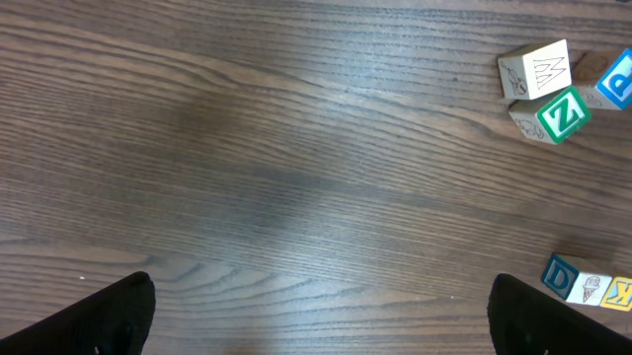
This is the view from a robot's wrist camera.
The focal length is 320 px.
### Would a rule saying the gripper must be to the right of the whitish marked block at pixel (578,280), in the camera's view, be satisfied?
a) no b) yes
a) no

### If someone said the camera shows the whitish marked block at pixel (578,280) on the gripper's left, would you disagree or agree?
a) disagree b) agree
a) disagree

